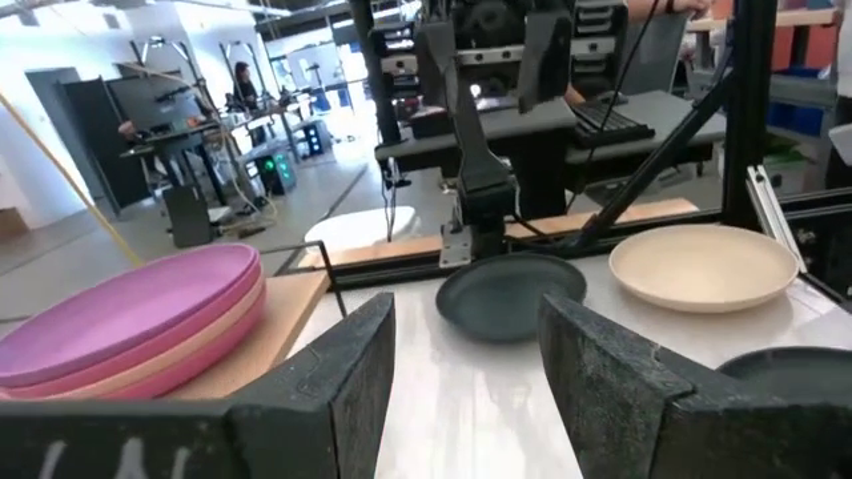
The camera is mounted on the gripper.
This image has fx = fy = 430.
sideways offset of the purple plate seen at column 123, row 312 from fingertips ... Left: 282 millimeters.
the purple plate distance along gripper axis ... 237 millimeters.
